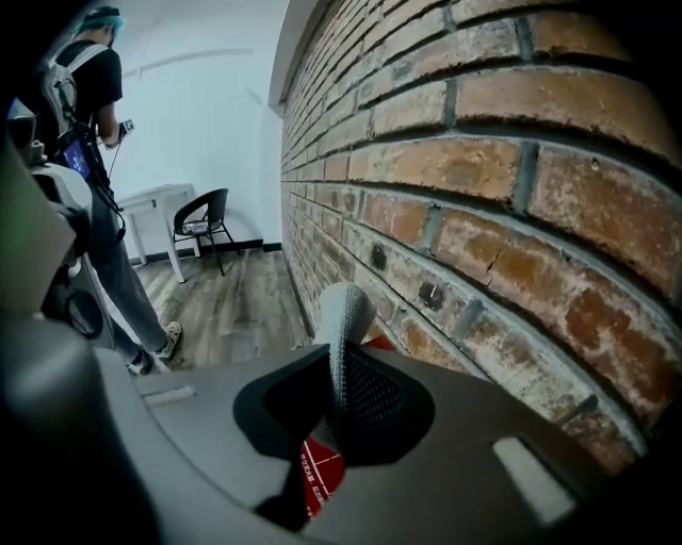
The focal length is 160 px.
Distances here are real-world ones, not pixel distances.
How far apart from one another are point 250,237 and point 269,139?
986 millimetres

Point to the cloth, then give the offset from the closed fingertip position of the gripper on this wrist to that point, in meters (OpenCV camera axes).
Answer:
(344, 320), offset (0.009, -0.017, -0.003)

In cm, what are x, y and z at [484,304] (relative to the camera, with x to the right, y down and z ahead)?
(10.7, 2.8, 9.5)

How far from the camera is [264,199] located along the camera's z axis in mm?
1403

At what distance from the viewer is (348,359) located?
0.296 ft

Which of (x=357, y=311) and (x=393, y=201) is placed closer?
(x=357, y=311)

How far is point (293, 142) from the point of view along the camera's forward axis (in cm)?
68.3

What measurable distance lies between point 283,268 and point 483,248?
4.534 feet

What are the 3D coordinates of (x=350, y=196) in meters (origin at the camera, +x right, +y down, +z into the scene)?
(0.014, -0.118, 0.256)

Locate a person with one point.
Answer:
(100, 202)

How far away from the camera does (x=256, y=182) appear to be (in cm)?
133.2

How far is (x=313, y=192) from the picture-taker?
17.10 inches

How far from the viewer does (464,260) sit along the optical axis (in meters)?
0.11

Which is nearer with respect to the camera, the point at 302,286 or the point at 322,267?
the point at 322,267

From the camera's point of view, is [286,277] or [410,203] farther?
[286,277]

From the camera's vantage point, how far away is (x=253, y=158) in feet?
3.98

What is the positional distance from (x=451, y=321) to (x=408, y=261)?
0.240ft

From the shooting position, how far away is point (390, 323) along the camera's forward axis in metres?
0.20

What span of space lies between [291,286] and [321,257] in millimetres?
771
